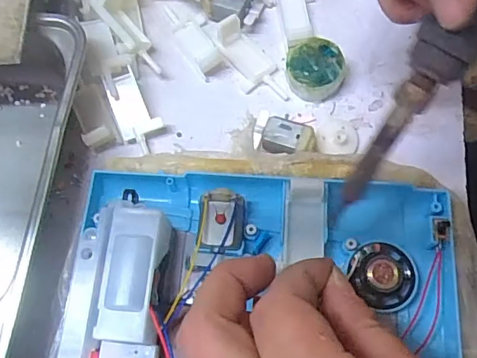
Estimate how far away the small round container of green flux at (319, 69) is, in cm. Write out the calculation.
Edges: (316, 36), (316, 103)
Real size: about 3.8 cm
Size in pixels = 103 - 36 = 67 px
Focal length: about 470 px
Distance from the camera = focal length * real size / size in pixels = 470 * 3.8 / 67 = 26.7 cm
